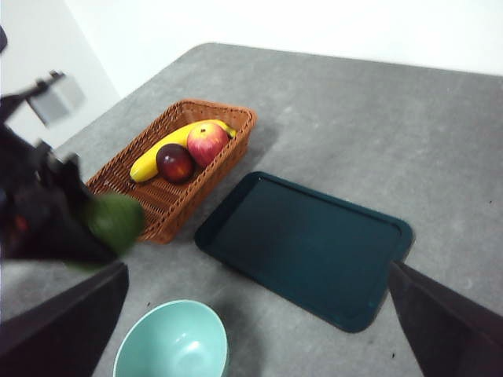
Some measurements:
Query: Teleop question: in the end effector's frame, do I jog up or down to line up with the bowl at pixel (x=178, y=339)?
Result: Go down.
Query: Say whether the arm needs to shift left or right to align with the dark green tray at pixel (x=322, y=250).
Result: Going by the photo, right.
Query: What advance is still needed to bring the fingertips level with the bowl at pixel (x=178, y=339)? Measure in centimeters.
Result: Around 21.8 cm forward.
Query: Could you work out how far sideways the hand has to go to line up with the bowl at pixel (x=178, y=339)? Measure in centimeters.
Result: Estimate: 9.2 cm to the left.
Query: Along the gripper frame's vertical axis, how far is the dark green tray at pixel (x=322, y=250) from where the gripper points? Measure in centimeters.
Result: Shift 17.4 cm down.
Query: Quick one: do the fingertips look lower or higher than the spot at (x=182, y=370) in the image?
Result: In the image, the fingertips appear higher than the spot at (x=182, y=370).
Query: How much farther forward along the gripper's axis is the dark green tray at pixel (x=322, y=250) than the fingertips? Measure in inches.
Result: 11.8 in more.
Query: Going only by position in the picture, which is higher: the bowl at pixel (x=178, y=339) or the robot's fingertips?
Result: In the picture, the robot's fingertips appear higher than the bowl at pixel (x=178, y=339).
